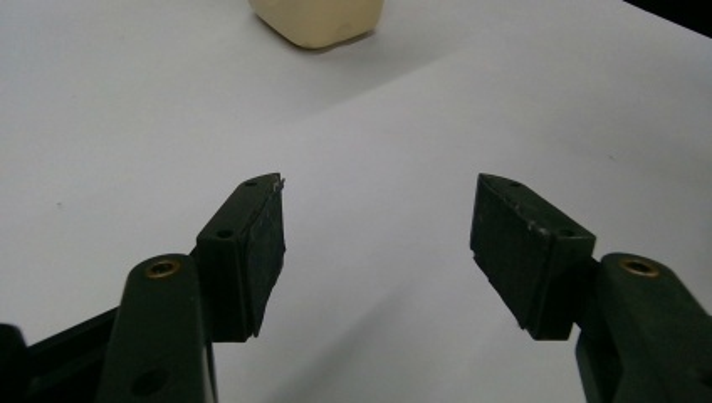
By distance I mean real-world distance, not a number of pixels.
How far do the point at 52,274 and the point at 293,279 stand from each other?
0.094 meters

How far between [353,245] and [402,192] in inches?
1.73

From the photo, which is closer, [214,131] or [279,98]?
[214,131]

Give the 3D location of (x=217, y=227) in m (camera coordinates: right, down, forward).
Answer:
(-0.029, 0.005, 0.076)

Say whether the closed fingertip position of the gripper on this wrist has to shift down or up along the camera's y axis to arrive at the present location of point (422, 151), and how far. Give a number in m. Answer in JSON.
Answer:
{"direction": "up", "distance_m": 0.037}

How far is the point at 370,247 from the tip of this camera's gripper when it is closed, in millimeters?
60

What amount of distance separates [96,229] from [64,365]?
0.118m

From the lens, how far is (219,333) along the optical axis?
77 millimetres

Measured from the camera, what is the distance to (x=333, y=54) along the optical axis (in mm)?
265

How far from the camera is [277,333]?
0.467 ft

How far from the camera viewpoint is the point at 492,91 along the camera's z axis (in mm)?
267

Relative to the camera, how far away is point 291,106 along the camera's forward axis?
0.735 feet

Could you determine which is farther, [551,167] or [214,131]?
[551,167]

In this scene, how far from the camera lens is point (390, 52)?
10.91 inches

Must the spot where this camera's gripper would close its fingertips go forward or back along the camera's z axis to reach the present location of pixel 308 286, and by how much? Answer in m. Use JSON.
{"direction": "forward", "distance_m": 0.042}

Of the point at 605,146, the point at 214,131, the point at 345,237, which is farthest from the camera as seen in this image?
the point at 605,146

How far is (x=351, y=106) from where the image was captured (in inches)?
9.15

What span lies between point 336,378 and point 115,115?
7.12 inches

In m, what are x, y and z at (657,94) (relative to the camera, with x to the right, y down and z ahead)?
(0.250, -0.089, 0.300)

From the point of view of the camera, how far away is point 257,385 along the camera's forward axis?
0.130 metres

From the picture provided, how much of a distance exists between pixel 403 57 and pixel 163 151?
0.182 metres

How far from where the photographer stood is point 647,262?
72 mm

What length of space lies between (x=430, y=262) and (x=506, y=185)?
8.2cm

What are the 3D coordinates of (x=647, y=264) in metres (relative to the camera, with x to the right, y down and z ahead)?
(0.058, 0.012, 0.071)

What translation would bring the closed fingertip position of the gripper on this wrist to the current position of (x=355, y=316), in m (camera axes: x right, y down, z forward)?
(-0.010, 0.040, 0.037)

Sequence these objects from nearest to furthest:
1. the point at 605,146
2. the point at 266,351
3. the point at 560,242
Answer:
the point at 560,242
the point at 266,351
the point at 605,146

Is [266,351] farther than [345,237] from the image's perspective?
No
